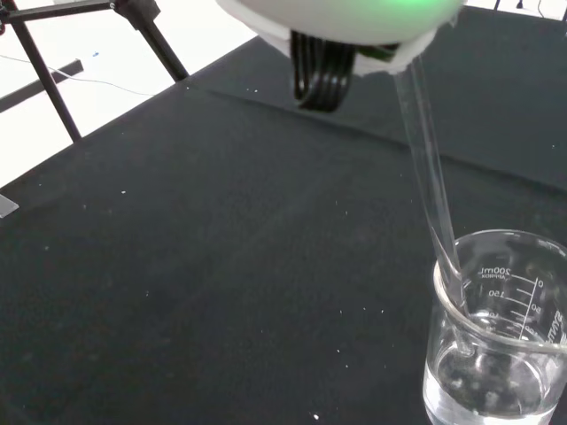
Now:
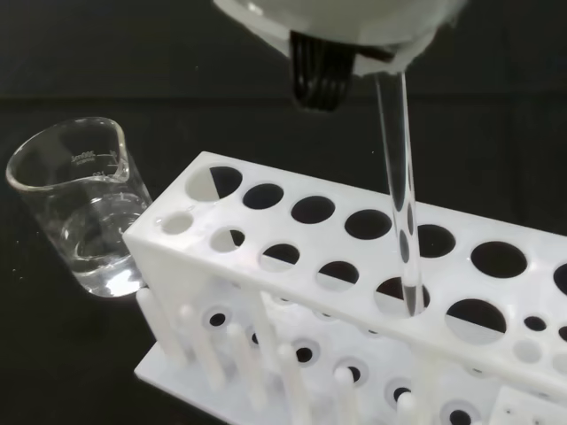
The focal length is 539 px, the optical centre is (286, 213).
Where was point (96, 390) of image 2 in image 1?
out of view
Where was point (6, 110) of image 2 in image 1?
[325, 135]
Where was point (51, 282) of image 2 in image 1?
[384, 388]
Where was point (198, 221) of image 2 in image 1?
out of view
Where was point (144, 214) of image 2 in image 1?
out of view
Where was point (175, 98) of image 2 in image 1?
[529, 182]
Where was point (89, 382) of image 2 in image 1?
out of view
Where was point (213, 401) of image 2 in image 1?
out of view
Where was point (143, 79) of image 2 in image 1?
[485, 143]
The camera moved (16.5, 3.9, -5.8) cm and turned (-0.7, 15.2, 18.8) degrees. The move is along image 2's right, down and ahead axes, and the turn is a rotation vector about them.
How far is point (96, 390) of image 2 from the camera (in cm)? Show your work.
Match in image 1: out of view, so can't triangulate
Estimated depth ≈ 31.1 cm
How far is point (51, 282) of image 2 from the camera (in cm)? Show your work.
Match in image 1: (384, 388)
Lens distortion: small
With the camera's turn undone = (384, 388) rotated by (0.7, -15.2, -18.8) degrees = (291, 360)
Parallax in x = 291 − 51 = 240 px
Pixels from centre = 291 − 286 = 5 px
Depth = (focal length × move right − pixels from centre × move ahead) / parallax = (539 × 16.5 − 5 × (-5.8)) / 240 = (8893.5 − (-29)) / 240 = 8922.5 / 240 = 37.2 cm
